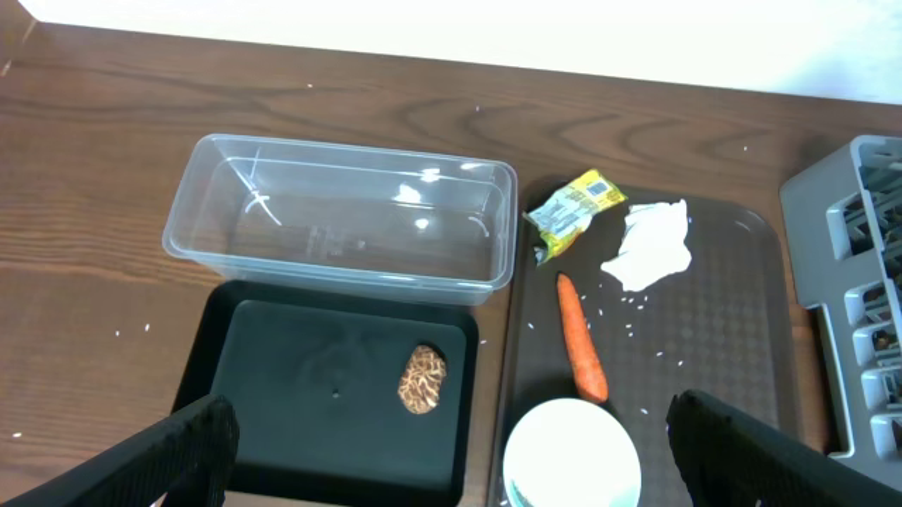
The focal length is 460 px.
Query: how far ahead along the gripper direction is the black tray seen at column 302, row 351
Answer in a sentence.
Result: Along the gripper's pointing direction, the black tray seen at column 302, row 351 lies ahead of the fingertips by 306 mm.
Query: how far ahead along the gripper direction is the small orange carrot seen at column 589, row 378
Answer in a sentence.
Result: Along the gripper's pointing direction, the small orange carrot seen at column 589, row 378 lies ahead of the fingertips by 277 mm.
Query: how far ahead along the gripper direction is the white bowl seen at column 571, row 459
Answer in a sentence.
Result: Along the gripper's pointing direction, the white bowl seen at column 571, row 459 lies ahead of the fingertips by 225 mm.
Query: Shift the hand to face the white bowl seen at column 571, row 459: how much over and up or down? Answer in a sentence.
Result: To point right at the white bowl seen at column 571, row 459, I need to shift 109 mm right and 285 mm down.
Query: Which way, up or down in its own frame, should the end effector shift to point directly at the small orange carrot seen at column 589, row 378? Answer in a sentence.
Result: In the gripper frame, the vertical direction toward the small orange carrot seen at column 589, row 378 is down.
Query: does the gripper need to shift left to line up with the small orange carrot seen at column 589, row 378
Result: no
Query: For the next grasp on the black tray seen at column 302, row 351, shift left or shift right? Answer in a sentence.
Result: For alignment with the black tray seen at column 302, row 351, the direction of travel is left.
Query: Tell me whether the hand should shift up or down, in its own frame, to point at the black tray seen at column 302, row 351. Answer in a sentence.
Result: In the end effector's frame, the vertical direction toward the black tray seen at column 302, row 351 is down.
